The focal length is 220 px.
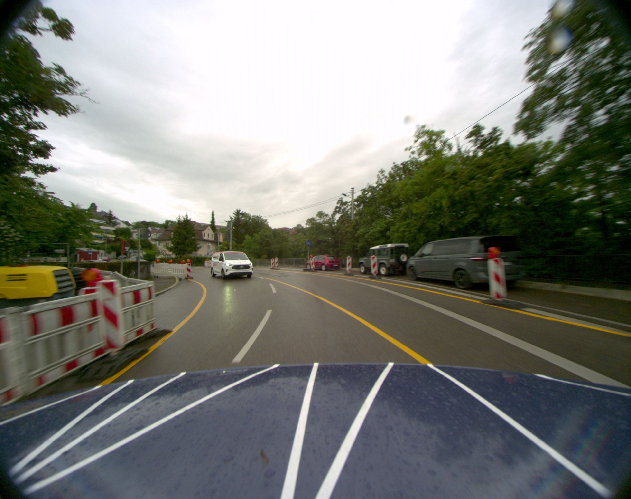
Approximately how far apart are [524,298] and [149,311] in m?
10.3

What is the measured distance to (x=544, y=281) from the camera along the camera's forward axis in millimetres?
9629

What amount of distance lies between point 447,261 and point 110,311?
383 inches

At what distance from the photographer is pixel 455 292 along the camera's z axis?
8.31m

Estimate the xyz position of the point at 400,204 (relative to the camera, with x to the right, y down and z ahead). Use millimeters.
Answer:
(8011, -4595, 21286)

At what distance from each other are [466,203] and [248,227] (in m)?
70.9

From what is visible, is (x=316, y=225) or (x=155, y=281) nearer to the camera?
(x=155, y=281)

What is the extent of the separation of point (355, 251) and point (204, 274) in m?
15.2

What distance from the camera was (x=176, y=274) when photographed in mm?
16270

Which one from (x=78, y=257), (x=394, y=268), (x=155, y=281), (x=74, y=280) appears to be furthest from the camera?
(x=78, y=257)

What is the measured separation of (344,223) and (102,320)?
27.1m

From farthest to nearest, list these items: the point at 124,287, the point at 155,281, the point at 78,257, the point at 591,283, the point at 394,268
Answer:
the point at 78,257 → the point at 155,281 → the point at 394,268 → the point at 591,283 → the point at 124,287

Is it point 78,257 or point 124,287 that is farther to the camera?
point 78,257

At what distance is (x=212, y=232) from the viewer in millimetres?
65795

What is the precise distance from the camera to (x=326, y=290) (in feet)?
31.3

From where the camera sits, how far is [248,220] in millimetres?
78021

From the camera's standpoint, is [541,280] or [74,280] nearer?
[74,280]

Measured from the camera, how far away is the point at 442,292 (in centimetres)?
870

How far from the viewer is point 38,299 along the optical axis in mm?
5450

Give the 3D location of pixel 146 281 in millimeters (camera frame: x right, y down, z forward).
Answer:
(-10685, 1819, 13895)

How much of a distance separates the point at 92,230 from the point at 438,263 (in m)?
12.7

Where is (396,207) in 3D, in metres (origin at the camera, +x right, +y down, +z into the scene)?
(8.10, -4.48, 22.49)

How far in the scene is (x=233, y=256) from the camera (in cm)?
1910
